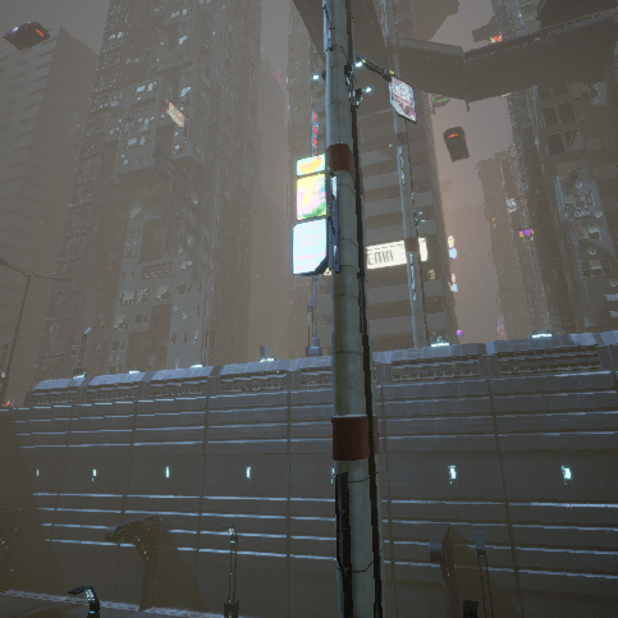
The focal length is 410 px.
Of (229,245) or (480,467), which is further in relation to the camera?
(229,245)

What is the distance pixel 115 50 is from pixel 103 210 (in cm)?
2846

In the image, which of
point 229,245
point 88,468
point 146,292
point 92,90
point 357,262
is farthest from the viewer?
point 92,90

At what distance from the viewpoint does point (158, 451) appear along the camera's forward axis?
29397 millimetres

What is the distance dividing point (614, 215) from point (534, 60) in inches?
581

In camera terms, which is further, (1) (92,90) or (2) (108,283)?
(1) (92,90)

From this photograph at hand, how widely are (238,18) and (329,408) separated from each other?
70.4 metres

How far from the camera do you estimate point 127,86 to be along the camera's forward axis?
65608 millimetres

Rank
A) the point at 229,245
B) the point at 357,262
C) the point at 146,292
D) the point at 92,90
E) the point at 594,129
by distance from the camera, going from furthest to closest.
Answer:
the point at 92,90
the point at 229,245
the point at 146,292
the point at 594,129
the point at 357,262

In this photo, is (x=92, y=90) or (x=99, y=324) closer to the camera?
(x=99, y=324)

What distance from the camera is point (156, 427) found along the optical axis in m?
30.2

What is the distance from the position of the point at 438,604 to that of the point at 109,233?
185 ft

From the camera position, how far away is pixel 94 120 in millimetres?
65223

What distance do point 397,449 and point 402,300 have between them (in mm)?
16540

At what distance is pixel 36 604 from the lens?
2876 cm

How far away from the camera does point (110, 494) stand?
3023cm

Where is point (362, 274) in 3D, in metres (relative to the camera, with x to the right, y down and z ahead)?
(1.83, -1.18, 13.42)

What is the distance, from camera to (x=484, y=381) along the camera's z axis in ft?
71.6

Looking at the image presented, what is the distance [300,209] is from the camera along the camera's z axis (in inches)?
579

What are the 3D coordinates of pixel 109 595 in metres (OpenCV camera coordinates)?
(-12.29, 17.82, 28.58)

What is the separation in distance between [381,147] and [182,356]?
106ft

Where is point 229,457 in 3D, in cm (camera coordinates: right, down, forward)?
(-484, 926, 2734)

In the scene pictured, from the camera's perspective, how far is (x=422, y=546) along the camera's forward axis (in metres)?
21.4
